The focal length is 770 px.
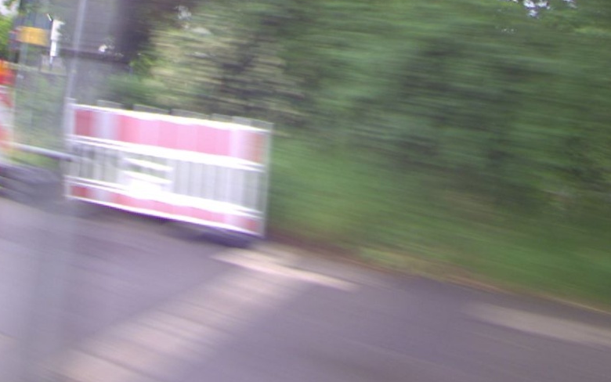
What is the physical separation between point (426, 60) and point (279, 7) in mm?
3448

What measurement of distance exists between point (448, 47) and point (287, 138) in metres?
2.16

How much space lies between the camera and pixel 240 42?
10.1m

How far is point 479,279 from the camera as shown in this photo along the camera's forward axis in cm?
677

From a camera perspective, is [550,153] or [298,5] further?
[298,5]

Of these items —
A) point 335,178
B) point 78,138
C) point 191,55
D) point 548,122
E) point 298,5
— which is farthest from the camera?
point 191,55

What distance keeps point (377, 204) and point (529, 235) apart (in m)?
1.31

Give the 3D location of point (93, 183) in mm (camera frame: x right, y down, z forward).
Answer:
(-888, -26, 3172)

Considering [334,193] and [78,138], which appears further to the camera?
[334,193]

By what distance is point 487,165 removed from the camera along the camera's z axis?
696cm

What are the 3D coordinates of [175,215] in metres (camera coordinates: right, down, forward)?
(-1.21, 0.22, 7.16)

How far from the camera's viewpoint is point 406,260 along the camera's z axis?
697 centimetres

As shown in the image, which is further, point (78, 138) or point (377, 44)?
point (377, 44)

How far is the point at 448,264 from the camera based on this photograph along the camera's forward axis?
6.92 m

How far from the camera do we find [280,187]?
24.1 ft

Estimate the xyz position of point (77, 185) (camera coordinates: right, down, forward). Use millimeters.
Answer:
(-943, -17, 3129)

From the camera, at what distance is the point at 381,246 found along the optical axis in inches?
280

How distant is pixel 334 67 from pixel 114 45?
693cm

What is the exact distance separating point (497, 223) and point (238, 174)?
242 centimetres

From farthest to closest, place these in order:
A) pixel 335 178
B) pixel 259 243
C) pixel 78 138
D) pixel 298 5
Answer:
1. pixel 298 5
2. pixel 335 178
3. pixel 259 243
4. pixel 78 138

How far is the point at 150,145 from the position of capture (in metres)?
7.16

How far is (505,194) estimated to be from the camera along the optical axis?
732 centimetres

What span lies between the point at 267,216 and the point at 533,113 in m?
2.47
